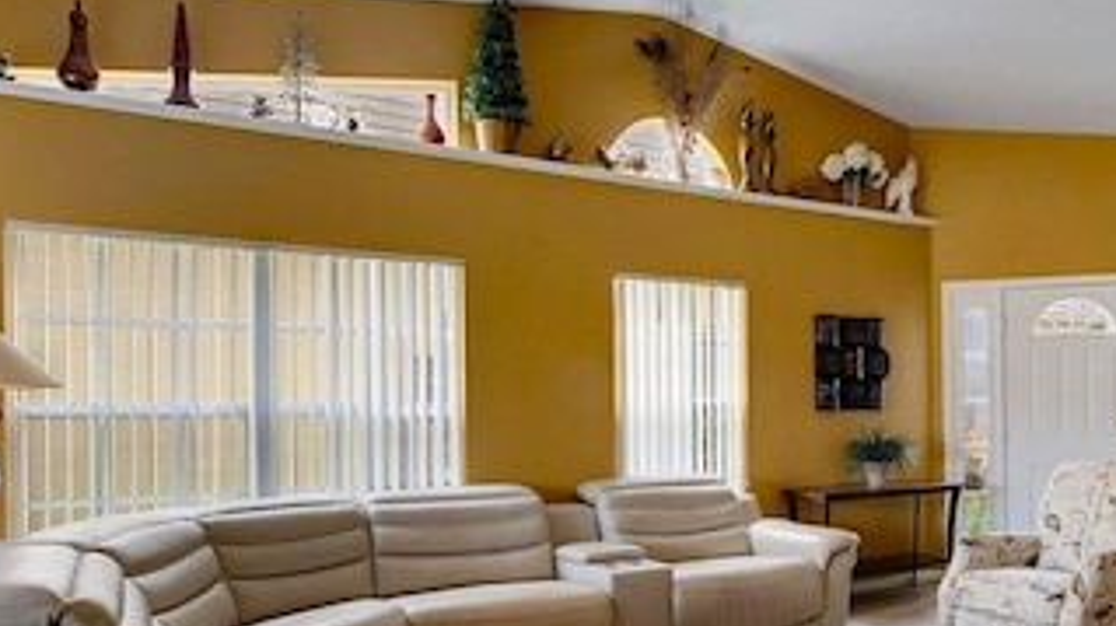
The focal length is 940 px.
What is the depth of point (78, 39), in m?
3.820
